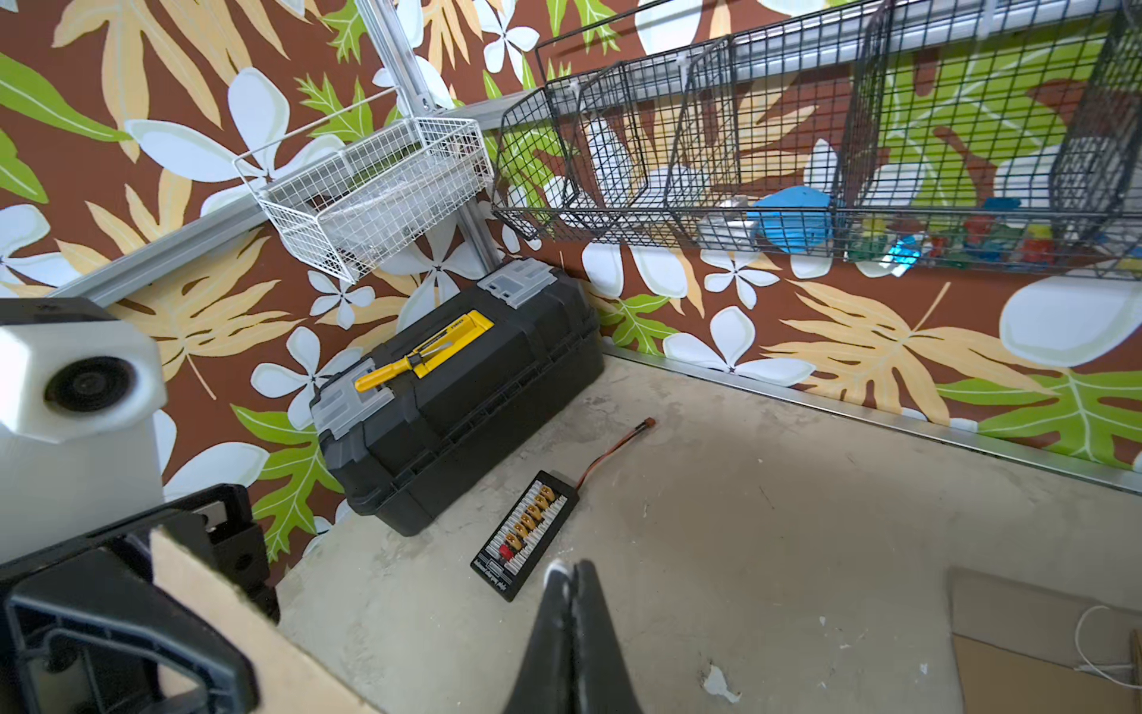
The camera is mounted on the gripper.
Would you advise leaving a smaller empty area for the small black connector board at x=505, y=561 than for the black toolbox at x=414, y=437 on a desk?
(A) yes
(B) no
A
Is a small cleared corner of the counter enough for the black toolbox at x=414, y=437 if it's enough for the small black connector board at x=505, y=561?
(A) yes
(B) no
B
